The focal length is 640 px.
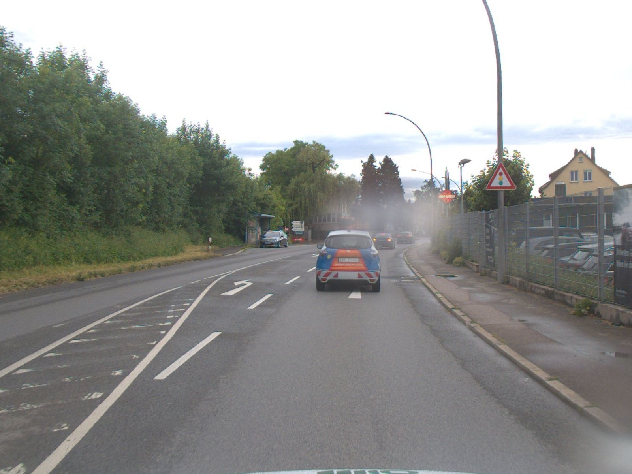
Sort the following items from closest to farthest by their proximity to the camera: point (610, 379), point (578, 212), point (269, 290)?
point (610, 379) → point (578, 212) → point (269, 290)

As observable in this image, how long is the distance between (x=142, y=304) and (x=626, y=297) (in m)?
9.13

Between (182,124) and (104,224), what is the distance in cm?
2153

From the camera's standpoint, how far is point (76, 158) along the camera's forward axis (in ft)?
88.4

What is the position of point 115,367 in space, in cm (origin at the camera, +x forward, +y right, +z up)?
(709, -221, -137)

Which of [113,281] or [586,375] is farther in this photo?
[113,281]

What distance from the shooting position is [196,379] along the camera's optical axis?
6680 mm

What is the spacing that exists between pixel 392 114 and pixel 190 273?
98.0 feet

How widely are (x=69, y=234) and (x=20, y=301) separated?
1124 centimetres

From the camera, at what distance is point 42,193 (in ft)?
75.8

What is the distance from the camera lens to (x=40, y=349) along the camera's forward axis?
8.26 metres

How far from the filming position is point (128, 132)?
1168 inches

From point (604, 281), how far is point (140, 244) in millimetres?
23406

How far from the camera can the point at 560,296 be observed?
1300 cm

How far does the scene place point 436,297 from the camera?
1519 cm

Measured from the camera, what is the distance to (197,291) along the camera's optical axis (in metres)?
16.1

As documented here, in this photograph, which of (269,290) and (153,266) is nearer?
(269,290)

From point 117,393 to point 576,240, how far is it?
929cm

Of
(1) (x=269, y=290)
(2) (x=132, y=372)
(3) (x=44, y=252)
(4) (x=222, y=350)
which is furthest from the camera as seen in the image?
(3) (x=44, y=252)

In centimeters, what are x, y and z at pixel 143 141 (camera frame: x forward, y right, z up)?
(3522, -942, 498)

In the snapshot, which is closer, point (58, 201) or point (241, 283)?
point (241, 283)

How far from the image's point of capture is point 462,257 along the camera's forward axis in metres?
27.1

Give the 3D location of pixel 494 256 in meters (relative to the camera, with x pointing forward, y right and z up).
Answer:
(20.13, 5.69, -0.60)
